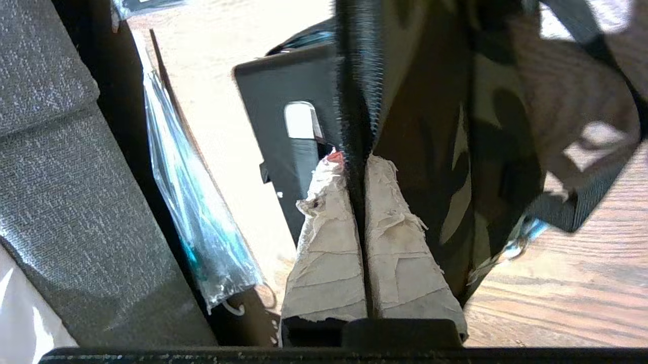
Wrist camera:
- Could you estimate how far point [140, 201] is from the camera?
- 64.0 centimeters, roughly.
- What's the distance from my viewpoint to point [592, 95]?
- Somewhere near 29.3 centimeters.
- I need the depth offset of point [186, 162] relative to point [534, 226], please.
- It's 31.0 centimeters farther away.
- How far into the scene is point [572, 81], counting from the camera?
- I'd estimate 29.5 centimeters.
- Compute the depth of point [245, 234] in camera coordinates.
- 72.7 centimeters.
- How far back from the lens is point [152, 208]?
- Roughly 66.5 centimeters from the viewpoint.
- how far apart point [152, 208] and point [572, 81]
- Around 70.2 centimeters, point to point.
